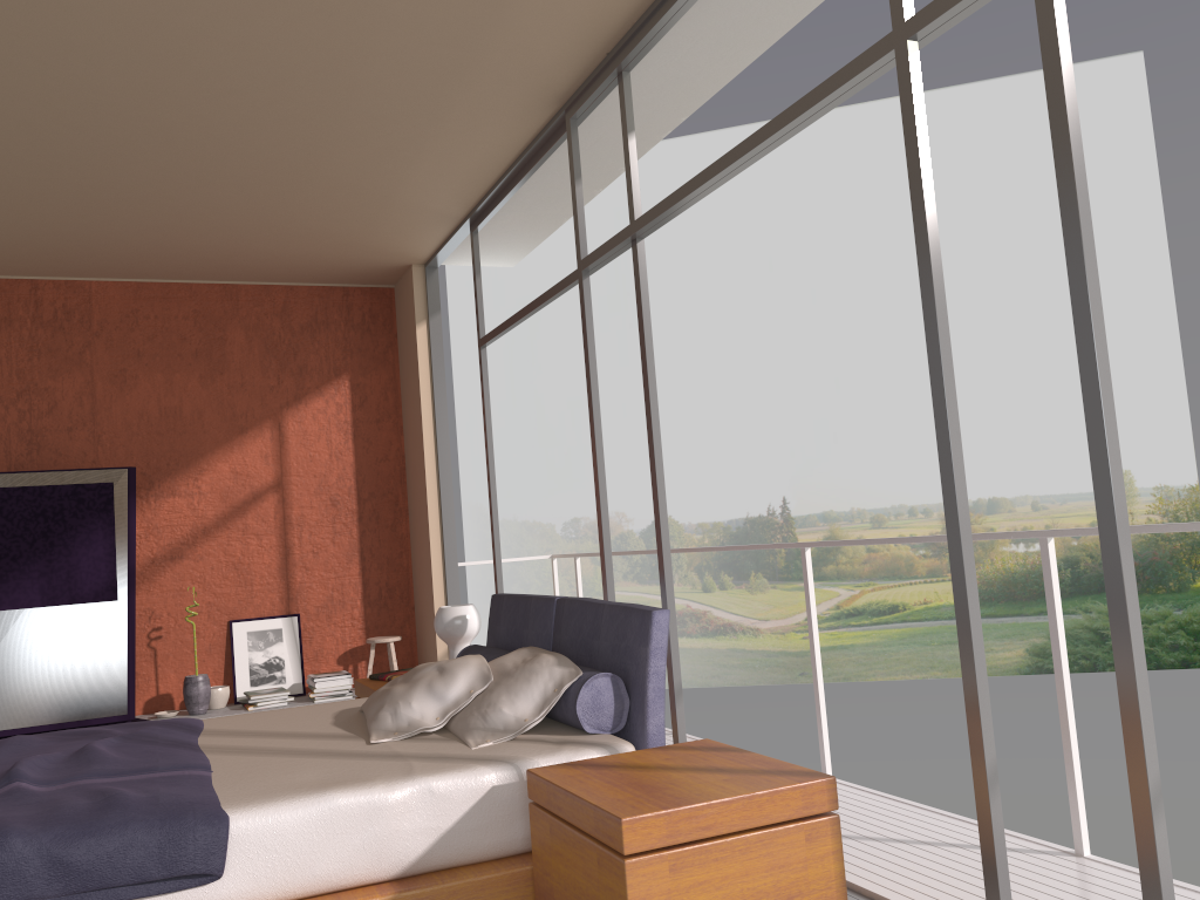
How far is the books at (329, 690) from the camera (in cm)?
685.4
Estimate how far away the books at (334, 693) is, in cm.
683.3
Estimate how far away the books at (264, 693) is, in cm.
672.0
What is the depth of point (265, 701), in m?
6.71
